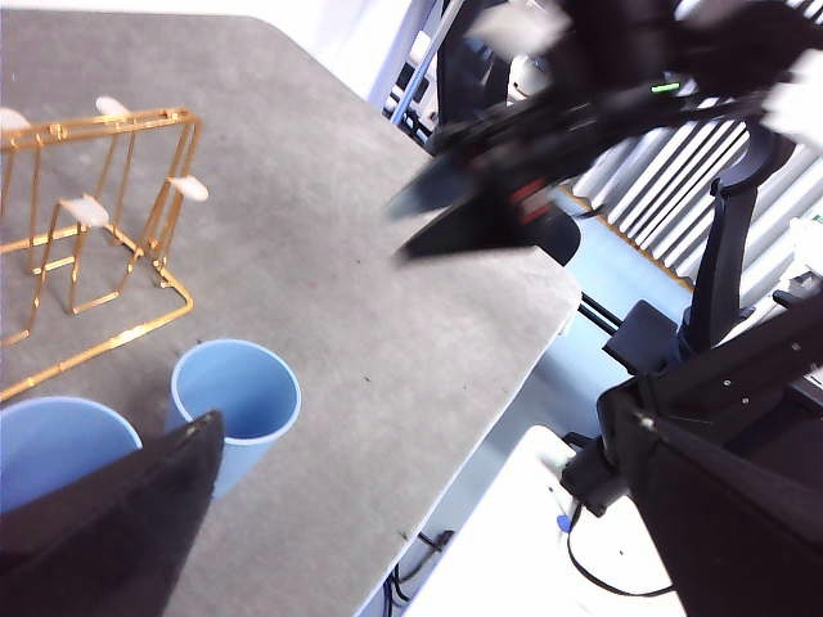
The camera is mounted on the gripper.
Distance from the jaw tips to the blue cup located at (235, 378) along the approach axis in millimeters?
~270 millimeters
How far does the blue cup located at (235, 378) sit to either side of the jaws in millimeters?
left: 136 millimeters
